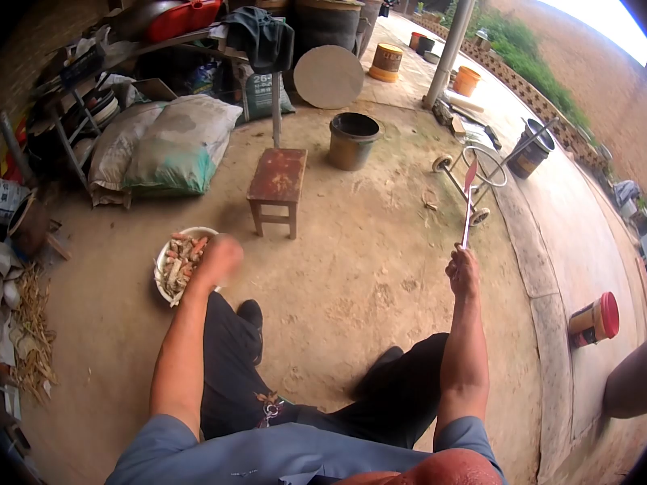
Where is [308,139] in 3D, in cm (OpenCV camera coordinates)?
(-9.7, -66.7, 151.2)

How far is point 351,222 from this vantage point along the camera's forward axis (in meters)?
1.20

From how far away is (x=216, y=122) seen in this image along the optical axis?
3.753ft

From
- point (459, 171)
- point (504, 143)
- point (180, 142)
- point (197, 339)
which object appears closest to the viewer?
point (197, 339)

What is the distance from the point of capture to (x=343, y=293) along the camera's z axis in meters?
1.02

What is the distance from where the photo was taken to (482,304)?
106.0cm

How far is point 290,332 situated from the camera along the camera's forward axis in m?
0.91

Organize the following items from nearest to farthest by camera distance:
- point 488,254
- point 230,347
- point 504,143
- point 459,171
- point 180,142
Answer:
1. point 230,347
2. point 180,142
3. point 488,254
4. point 459,171
5. point 504,143

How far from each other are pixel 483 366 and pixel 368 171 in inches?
47.73

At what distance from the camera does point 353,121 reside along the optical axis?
127.0cm

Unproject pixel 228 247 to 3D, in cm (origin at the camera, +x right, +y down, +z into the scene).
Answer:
(-20.7, 1.0, 51.4)

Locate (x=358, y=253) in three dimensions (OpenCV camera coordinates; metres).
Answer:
(0.156, 0.050, 1.119)

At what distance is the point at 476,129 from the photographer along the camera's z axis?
174.6 centimetres

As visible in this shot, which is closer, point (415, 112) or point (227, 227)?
point (227, 227)

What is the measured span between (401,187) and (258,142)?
935 mm

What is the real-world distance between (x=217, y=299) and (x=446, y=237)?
118.2 cm

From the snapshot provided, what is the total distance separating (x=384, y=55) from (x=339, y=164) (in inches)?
56.97

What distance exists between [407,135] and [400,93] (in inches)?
26.32

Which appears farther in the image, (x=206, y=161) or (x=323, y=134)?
(x=323, y=134)

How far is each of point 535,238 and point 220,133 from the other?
6.675 ft

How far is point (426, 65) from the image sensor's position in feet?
8.36

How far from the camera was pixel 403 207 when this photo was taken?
4.201ft

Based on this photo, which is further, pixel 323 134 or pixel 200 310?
pixel 323 134
